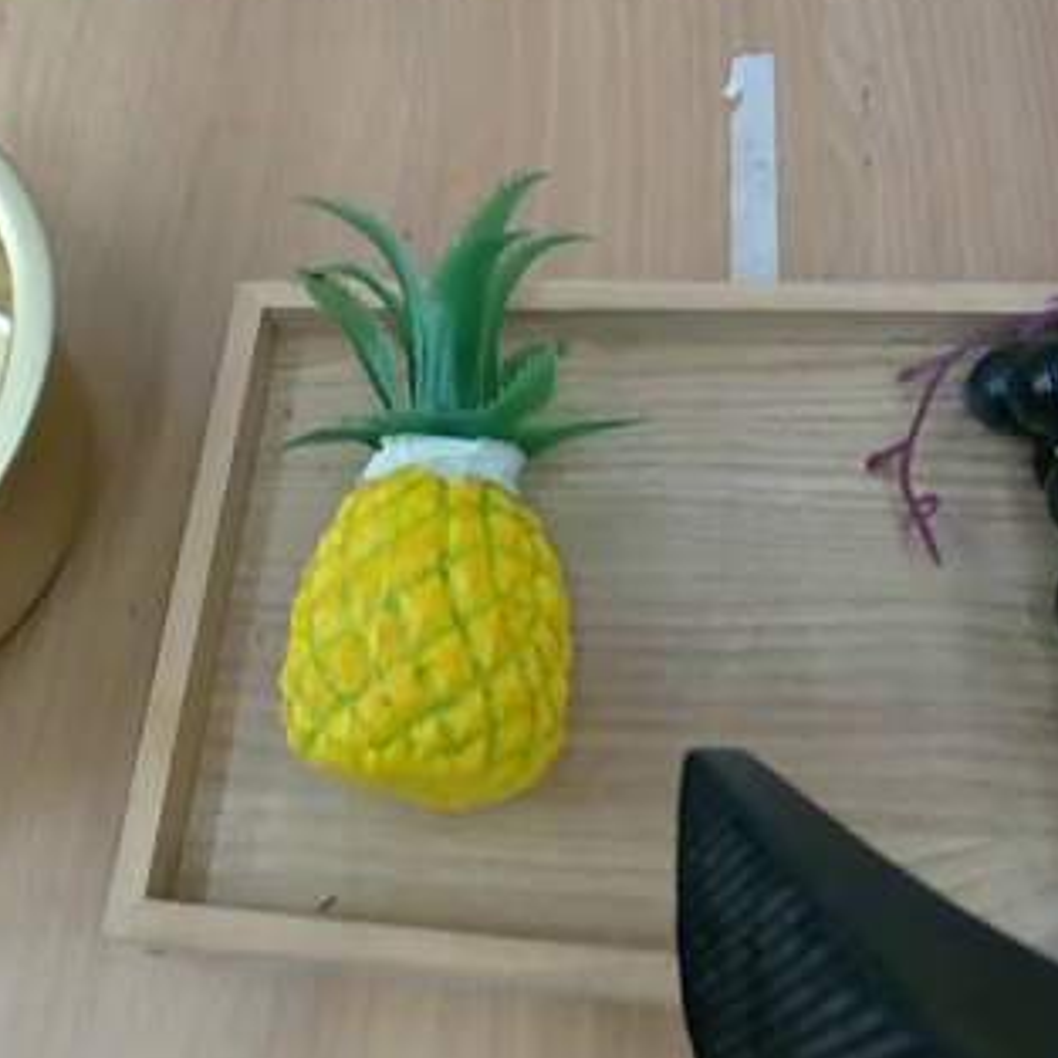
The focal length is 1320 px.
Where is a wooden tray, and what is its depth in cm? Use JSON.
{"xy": [762, 606], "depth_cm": 29.2}
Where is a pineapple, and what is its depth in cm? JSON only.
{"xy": [430, 613], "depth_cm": 24.2}
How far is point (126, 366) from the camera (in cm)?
36.1
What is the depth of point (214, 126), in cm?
39.5
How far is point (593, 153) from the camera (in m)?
0.366
